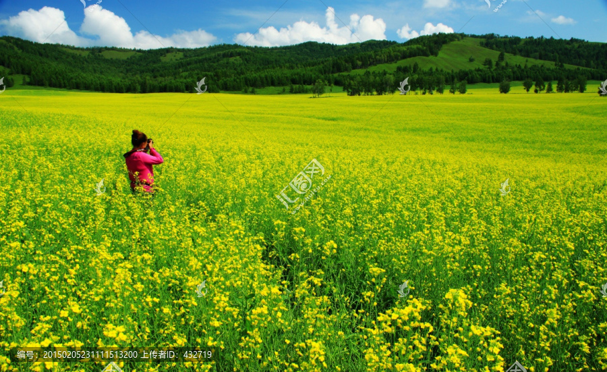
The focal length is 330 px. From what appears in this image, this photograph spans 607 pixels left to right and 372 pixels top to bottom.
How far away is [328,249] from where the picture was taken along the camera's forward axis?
450cm

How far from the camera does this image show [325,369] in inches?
110

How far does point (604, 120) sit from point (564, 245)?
3057cm

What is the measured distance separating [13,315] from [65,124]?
785 inches

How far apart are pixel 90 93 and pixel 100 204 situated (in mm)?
82221

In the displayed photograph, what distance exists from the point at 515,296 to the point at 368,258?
184 centimetres

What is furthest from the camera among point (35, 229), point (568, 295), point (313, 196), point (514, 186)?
point (514, 186)

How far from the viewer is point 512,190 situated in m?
9.44

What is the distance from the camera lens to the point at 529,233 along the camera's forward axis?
589 cm

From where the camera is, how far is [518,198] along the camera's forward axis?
27.8 ft

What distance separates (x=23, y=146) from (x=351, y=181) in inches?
455

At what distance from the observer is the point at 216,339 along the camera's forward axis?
9.89 feet

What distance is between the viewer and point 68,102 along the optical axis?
1678 inches

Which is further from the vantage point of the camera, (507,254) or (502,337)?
(507,254)

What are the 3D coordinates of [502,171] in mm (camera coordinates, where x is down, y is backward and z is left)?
(-580, -12750, -7766)

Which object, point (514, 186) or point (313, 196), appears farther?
point (514, 186)

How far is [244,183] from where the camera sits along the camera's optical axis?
25.5ft

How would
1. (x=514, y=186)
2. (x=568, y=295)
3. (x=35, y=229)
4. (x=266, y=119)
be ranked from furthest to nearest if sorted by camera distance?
(x=266, y=119) → (x=514, y=186) → (x=35, y=229) → (x=568, y=295)

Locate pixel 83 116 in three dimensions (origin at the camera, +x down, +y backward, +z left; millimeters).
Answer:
(-5073, -23812, 16031)

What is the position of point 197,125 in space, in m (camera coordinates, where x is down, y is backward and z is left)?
(-4.85, -26.03, 8.48)

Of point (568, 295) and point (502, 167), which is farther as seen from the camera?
point (502, 167)

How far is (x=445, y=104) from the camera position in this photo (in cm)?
4288

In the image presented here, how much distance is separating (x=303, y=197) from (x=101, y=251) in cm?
447
